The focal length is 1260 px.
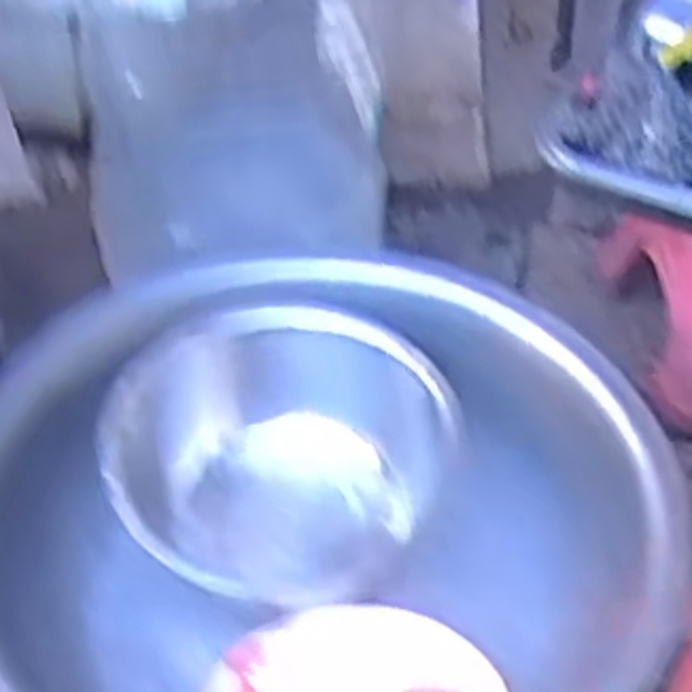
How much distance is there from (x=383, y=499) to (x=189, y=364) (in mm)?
189

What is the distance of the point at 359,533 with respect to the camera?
1.02m

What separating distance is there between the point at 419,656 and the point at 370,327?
25.8 cm

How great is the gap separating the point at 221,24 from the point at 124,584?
16.59 inches

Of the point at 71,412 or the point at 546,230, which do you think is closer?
the point at 71,412

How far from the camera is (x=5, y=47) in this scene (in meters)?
1.16

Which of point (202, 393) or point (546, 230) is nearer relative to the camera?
point (202, 393)

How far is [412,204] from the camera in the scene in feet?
4.04

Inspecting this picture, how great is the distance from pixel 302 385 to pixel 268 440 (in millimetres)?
61

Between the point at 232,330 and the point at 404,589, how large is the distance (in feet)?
0.84

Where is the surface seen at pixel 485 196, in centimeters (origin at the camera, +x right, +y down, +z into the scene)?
(14.1, -15.2, 129.7)

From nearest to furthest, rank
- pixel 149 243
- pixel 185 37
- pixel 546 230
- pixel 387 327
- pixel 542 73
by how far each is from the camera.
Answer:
pixel 185 37, pixel 387 327, pixel 149 243, pixel 546 230, pixel 542 73

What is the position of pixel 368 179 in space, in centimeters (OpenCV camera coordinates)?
(1.9, -14.5, 110.1)

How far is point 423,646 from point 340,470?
0.18 meters

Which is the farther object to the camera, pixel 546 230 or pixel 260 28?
pixel 546 230

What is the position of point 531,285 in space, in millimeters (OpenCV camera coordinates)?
(177, -58, 1218)

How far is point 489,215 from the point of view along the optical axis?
1.28m

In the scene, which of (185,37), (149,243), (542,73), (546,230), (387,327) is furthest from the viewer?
(542,73)

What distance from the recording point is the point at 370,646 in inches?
35.93

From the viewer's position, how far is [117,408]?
0.94 metres

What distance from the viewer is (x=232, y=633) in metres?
1.00

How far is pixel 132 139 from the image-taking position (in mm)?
998

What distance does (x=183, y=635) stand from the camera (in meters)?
0.98
